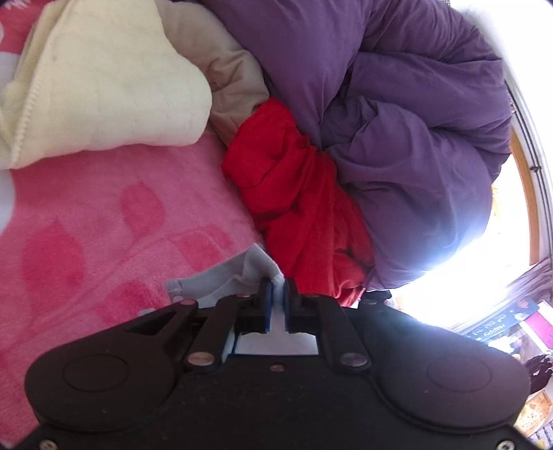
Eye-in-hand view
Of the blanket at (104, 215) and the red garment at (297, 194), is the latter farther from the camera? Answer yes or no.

Yes

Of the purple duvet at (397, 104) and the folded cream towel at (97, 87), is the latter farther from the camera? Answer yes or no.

No

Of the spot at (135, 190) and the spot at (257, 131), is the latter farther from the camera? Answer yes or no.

Yes

